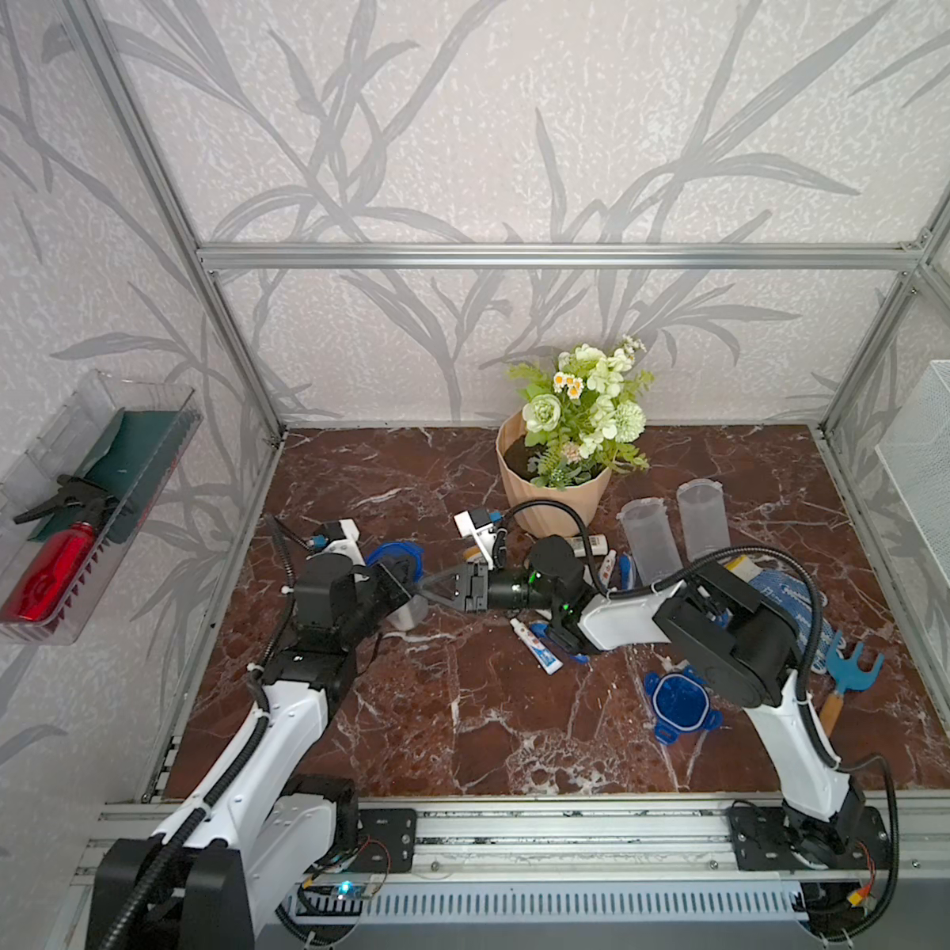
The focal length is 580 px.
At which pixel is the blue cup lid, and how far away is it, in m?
(681, 701), 0.865 m
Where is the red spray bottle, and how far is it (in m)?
(47, 587), 0.590 m
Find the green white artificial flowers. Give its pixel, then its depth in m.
(581, 420), 0.859 m
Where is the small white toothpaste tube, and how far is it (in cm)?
(552, 666), 90.0 cm
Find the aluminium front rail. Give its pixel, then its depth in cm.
(442, 843), 76.1 cm
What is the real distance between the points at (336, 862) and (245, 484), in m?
0.73
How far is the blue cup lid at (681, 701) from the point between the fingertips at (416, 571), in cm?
43.7
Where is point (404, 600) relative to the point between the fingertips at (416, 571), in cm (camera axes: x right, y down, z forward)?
0.6, 2.0, -10.8
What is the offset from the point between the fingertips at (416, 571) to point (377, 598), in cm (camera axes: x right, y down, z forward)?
-2.6, 1.6, -11.7
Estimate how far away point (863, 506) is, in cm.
116.1
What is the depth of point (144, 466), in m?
0.68
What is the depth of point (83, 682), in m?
0.75
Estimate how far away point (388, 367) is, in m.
1.16
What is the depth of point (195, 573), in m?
1.00
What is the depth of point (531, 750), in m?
0.83
